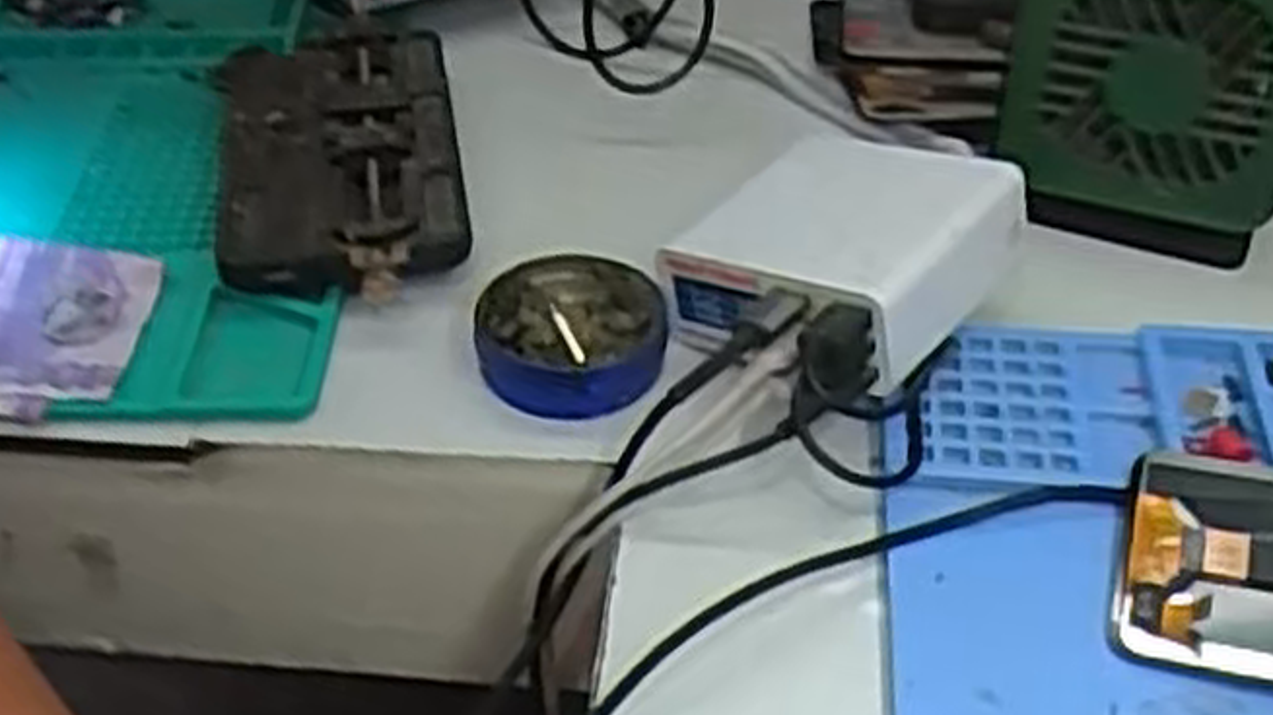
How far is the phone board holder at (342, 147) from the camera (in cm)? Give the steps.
Edges: (349, 32), (349, 293)
Physical span ≈ 9.6 cm
Apparent span = 293 − 32 = 261 px
Focal length ≈ 1550 px
Distance = focal length × physical span ÷ apparent span = 1550 × 9.6 ÷ 261 = 57.0 cm
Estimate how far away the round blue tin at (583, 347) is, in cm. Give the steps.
Edges: (473, 336), (668, 336)
Physical span ≈ 6.3 cm
Apparent span = 668 − 473 = 195 px
Distance = focal length × physical span ÷ apparent span = 1550 × 6.3 ÷ 195 = 50.1 cm
